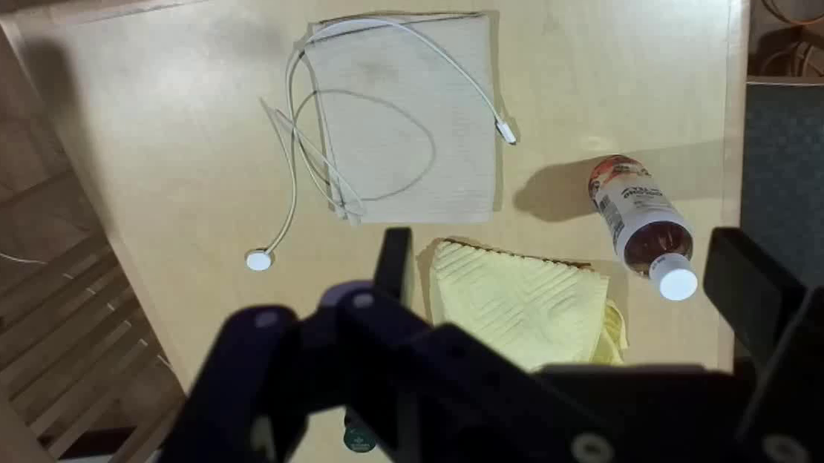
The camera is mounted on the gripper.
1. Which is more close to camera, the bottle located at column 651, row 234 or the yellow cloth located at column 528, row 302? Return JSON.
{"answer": "bottle"}
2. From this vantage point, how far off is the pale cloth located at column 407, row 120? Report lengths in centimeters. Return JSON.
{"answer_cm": 57.8}
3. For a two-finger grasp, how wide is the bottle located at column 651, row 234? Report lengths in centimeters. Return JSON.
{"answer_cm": 6.3}
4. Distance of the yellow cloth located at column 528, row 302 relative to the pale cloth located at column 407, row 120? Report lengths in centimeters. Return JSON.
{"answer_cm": 25.3}
